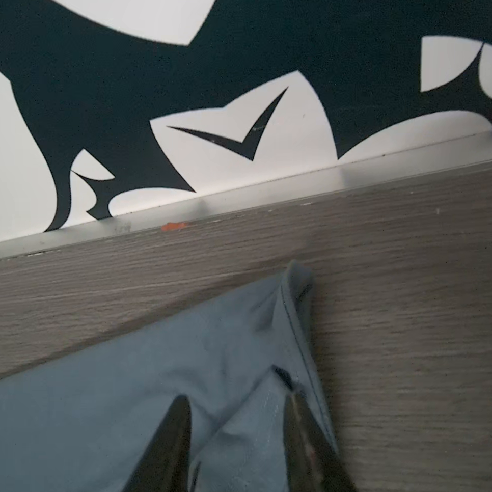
Aligning the TCP with the cloth near [36, 444] requires a shift to the left.
In the pointing direction, the distance still to close between the jaws and the cloth near [36, 444] is 8.8 centimeters.
